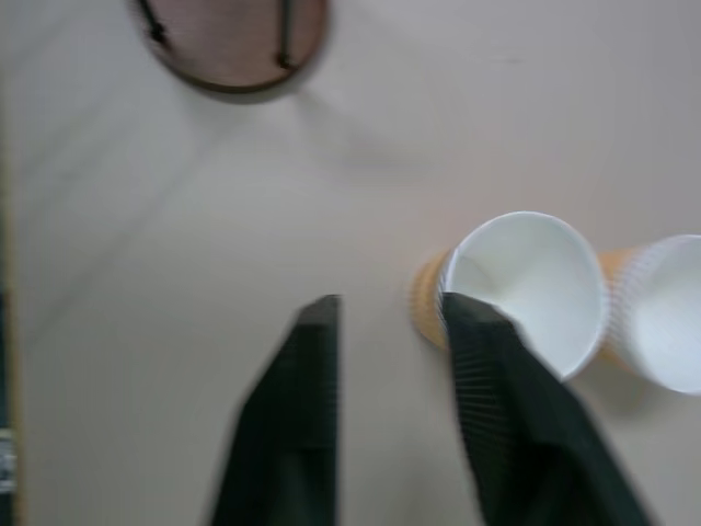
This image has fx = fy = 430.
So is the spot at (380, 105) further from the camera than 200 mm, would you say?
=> Yep
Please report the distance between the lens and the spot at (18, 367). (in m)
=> I'd estimate 0.222 m.
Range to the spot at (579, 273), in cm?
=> The spot at (579, 273) sits about 19.8 cm away.
